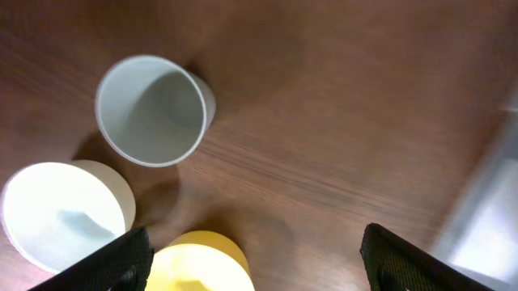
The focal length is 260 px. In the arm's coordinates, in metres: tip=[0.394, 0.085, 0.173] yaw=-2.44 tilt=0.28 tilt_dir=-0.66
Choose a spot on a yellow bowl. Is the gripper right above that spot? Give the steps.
Yellow bowl: pixel (202, 263)
Spot straight below the gripper: (269, 147)
Gap right in the image ~ -0.075 m
Gap up in the image ~ -0.141 m
Image right, in the arm's axes = (cos(yaw), sin(yaw)) = (cos(-2.44), sin(-2.44)) = (-0.764, -0.645)
Image up, in the arm's axes = (-sin(yaw), cos(yaw)) = (0.645, -0.764)
Move = gap right * image right + gap up * image up = -0.075 * (-0.764, -0.645) + (-0.141) * (0.645, -0.764) = (-0.034, 0.156) m
New position = tip + move = (0.394, 0.085) + (-0.034, 0.156) = (0.360, 0.241) m
Distance to move = sqrt((-0.034)**2 + 0.156**2) = 0.160 m
Lined up (within 0.02 m)? 0.160 >= 0.02, so no
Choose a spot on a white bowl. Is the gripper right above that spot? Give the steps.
White bowl: pixel (69, 201)
Spot straight below the gripper: (269, 147)
Gap right in the image ~ -0.226 m
Gap up in the image ~ -0.067 m
Image right, in the arm's axes = (cos(yaw), sin(yaw)) = (cos(-2.44), sin(-2.44)) = (-0.764, -0.645)
Image up, in the arm's axes = (-sin(yaw), cos(yaw)) = (0.645, -0.764)
Move = gap right * image right + gap up * image up = -0.226 * (-0.764, -0.645) + (-0.067) * (0.645, -0.764) = (0.129, 0.197) m
New position = tip + move = (0.394, 0.085) + (0.129, 0.197) = (0.523, 0.282) m
Distance to move = sqrt(0.129**2 + 0.197**2) = 0.235 m
Lined up (within 0.02 m)? 0.235 >= 0.02, so no
